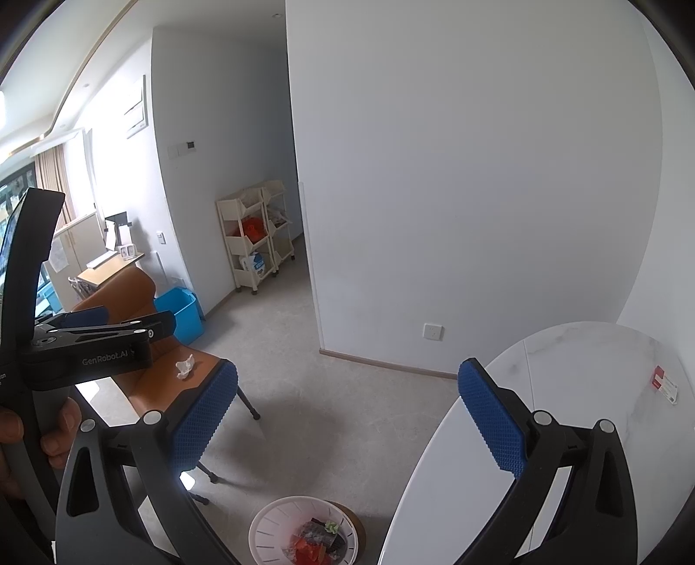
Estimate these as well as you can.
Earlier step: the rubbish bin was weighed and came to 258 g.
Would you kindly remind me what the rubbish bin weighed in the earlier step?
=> The rubbish bin weighed 258 g.
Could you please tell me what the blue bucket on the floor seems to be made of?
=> Plastic
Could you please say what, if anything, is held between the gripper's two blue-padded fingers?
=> The gripper isn't holding anything; its fingers are open and empty.
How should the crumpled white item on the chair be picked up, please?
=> Pinch it gently from above and lift it straight up, so it doesn't tear or roll off the seat.
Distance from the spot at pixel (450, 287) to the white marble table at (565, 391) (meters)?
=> 0.71
